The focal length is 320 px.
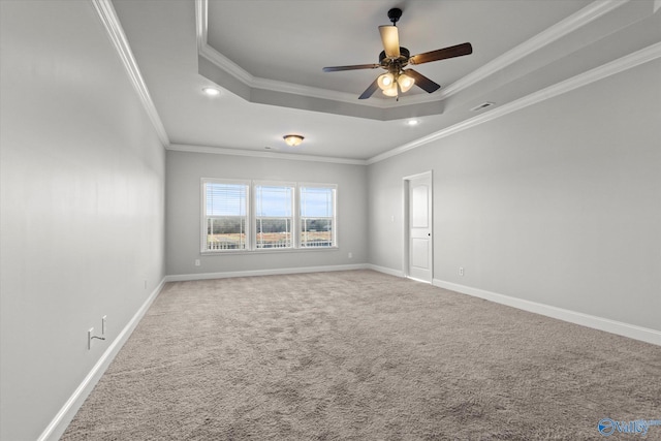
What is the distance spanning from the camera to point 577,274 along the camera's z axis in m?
3.55

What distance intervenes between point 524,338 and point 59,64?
408 centimetres

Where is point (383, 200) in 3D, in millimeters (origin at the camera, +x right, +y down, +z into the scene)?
(1208, -446, 7324)

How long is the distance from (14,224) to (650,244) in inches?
180

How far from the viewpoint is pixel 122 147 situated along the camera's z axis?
2.96m

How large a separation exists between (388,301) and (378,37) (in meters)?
3.32

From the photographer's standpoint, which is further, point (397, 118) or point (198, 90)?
point (397, 118)

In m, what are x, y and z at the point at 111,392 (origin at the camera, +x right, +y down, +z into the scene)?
(-1.44, 1.13, 2.12)

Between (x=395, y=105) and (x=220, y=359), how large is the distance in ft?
13.3

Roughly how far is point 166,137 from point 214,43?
9.77ft

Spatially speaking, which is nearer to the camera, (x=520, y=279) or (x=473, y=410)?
(x=473, y=410)

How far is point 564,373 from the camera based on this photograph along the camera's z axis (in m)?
2.37

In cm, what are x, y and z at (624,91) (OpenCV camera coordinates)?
(288, -127, 316)

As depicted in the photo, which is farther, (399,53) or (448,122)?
(448,122)

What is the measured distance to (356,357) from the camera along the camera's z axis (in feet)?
8.71

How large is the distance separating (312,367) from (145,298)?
108 inches

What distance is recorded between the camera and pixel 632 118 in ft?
10.2

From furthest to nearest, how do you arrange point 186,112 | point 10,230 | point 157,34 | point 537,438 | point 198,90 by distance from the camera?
point 186,112, point 198,90, point 157,34, point 537,438, point 10,230

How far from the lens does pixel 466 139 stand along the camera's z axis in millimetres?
5098

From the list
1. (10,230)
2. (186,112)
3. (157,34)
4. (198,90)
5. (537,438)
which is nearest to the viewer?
(10,230)

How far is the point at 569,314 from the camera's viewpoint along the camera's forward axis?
11.9 ft

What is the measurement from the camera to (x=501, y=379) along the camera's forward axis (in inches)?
89.6

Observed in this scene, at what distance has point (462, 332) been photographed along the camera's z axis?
329 cm
